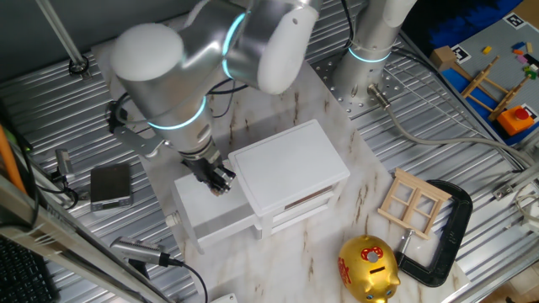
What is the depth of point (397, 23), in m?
0.96
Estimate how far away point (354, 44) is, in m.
1.06
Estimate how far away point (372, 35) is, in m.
1.00
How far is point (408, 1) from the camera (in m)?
0.90
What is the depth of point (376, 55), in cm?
105.6
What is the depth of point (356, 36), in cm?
103.6
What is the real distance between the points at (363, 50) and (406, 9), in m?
0.15
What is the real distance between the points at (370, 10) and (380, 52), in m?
0.14
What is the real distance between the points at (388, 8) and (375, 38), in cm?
11.0
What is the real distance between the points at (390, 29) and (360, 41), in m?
0.09
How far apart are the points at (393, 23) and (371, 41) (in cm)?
7.3
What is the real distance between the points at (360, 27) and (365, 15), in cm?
3.5
